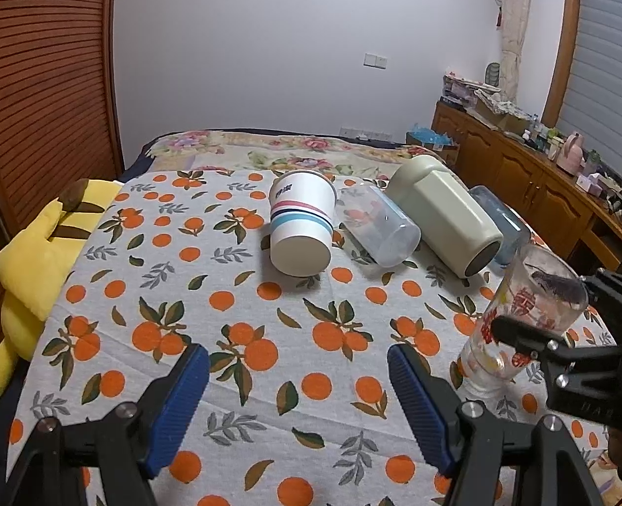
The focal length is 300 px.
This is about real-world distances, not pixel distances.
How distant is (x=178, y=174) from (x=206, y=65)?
1792mm

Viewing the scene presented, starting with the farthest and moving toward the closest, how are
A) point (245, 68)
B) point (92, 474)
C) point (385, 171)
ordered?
point (245, 68)
point (385, 171)
point (92, 474)

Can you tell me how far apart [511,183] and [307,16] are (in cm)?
165.2

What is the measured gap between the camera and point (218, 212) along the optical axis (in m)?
0.33

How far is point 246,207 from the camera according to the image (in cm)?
34.8

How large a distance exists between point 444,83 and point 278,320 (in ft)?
8.20

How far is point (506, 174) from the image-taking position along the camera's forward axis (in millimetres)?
1478

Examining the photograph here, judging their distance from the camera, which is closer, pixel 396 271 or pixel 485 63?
pixel 396 271

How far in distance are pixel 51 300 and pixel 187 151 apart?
0.89m

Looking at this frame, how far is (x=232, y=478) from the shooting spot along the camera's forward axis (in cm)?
13.3

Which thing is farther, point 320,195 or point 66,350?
point 320,195

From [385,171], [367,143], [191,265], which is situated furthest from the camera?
[367,143]

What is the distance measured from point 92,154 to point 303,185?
96.0 cm

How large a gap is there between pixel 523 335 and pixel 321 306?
0.521 ft

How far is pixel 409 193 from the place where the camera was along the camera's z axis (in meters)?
0.32

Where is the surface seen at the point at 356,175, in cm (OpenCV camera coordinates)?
(17.6, -30.2, 114.0)

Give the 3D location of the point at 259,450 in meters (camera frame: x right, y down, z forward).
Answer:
(-0.030, 0.116, 0.150)

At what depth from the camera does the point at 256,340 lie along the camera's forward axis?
212 millimetres

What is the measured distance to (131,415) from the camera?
6.4cm

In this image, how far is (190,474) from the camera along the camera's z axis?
0.424 feet

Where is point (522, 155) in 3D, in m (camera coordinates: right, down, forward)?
(1.196, -0.564, 1.341)

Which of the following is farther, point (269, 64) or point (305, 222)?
point (269, 64)

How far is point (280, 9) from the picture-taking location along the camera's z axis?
1498mm
